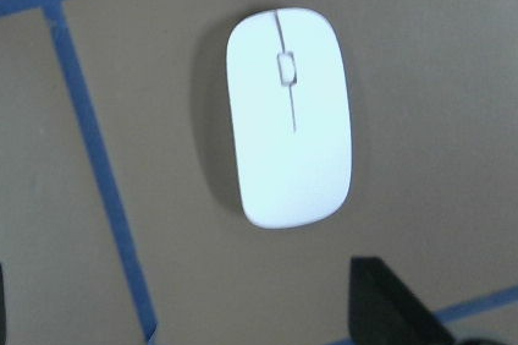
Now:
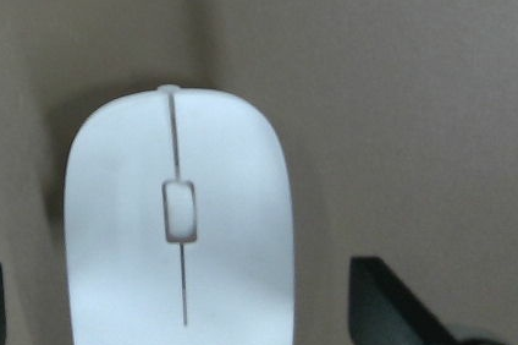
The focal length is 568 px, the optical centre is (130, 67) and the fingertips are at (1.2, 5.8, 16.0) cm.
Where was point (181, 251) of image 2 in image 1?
[289, 90]
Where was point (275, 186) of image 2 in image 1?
[334, 52]
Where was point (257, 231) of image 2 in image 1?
[327, 77]
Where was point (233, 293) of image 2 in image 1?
[318, 111]
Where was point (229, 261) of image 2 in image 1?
[314, 93]
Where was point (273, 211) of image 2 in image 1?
[334, 65]
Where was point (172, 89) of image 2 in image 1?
[274, 9]
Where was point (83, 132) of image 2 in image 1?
[232, 35]
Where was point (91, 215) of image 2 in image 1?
[240, 75]
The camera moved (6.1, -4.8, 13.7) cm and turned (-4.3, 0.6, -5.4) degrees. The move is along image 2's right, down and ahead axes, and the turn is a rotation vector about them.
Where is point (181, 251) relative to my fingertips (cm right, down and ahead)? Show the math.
Match in image 1: (289, 90)
Lens distortion: small
With the camera's turn undone = (289, 90) rotated by (4.3, -0.6, 5.4) degrees = (282, 62)
Parallax in y = 62 - 251 = -189 px
Pixels from centre = 62 - 67 = -5 px
Depth = (focal length * move down - pixels from centre * move ahead) / parallax = (568 * (-4.8) - (-5) * 13.7) / (-189) = (-2726.4 - (-68.5)) / (-189) = -2657.9 / (-189) = 14.1 cm
Right of the camera = (x - centre x) * depth / focal length = (181 - 130) * 14.1 / 568 = 1.3 cm
Down from the camera = (y - centre y) * depth / focal length = (251 - 67) * 14.1 / 568 = 4.6 cm
From the fingertips = (right, down, depth) - fingertips = (1.3, 4.6, 14.1) - (1.2, 5.8, 16.0) = (0.1, -1.2, -1.9) cm
Between the fingers? maybe
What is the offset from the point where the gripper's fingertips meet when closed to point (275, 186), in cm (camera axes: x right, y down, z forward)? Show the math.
Match in image 1: (334, 52)
Lens distortion: small
With the camera's turn undone = (334, 52) rotated by (4.3, -0.6, 5.4) degrees = (331, 28)
Parallax in y = 28 - 186 = -158 px
Pixels from centre = 28 - 67 = -39 px
Depth = (focal length * move down - pixels from centre * move ahead) / parallax = (568 * (-4.8) - (-39) * 13.7) / (-158) = (-2726.4 - (-534.3)) / (-158) = -2192.1 / (-158) = 13.9 cm
Right of the camera = (x - centre x) * depth / focal length = (275 - 130) * 13.9 / 568 = 3.5 cm
Down from the camera = (y - centre y) * depth / focal length = (186 - 67) * 13.9 / 568 = 2.9 cm
From the fingertips = (right, down, depth) - fingertips = (3.5, 2.9, 13.9) - (1.2, 5.8, 16.0) = (2.3, -2.9, -2.1) cm
Between the fingers? no
